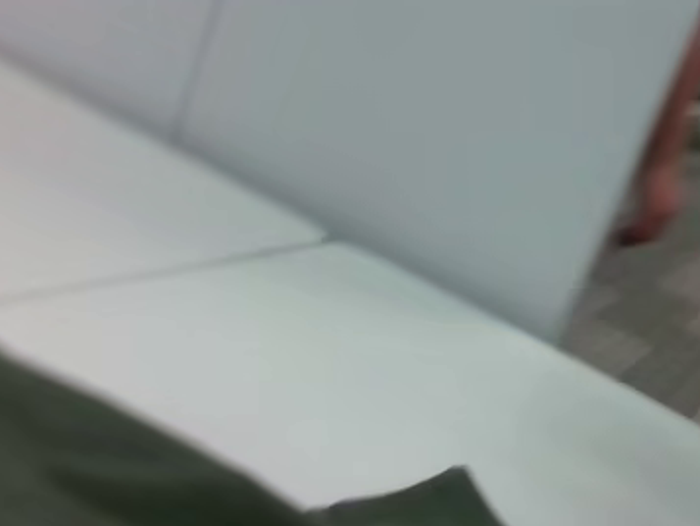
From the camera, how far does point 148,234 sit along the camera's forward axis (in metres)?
0.848

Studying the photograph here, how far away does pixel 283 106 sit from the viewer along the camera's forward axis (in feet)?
3.433

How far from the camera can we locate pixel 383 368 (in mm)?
770

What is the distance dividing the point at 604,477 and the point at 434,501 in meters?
0.177

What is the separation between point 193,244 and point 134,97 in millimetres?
295

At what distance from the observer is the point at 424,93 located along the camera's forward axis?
0.988 m

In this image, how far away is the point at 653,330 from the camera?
3.984 metres

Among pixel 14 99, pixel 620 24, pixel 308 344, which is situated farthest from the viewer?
pixel 14 99

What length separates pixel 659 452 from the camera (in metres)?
0.805

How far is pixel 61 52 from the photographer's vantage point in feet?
3.729

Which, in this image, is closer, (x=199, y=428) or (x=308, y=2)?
(x=199, y=428)

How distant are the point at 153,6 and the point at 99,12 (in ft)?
0.193

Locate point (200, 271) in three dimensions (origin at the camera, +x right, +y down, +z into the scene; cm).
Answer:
(-10.0, 0.6, 81.7)

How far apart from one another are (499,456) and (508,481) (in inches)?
1.16

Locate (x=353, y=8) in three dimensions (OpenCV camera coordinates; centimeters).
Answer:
(0.3, -21.5, 100.4)

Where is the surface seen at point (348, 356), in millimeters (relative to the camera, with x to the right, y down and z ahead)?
(-1, 60, 766)

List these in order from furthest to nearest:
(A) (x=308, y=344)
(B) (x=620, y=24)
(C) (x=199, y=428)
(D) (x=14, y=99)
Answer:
(D) (x=14, y=99), (B) (x=620, y=24), (A) (x=308, y=344), (C) (x=199, y=428)

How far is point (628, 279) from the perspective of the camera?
451.9 cm

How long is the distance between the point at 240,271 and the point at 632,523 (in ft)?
1.055

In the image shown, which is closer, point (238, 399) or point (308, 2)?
point (238, 399)

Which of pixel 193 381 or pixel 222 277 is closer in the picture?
pixel 193 381

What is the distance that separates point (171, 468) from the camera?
527mm

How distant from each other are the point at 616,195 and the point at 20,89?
1.746 feet
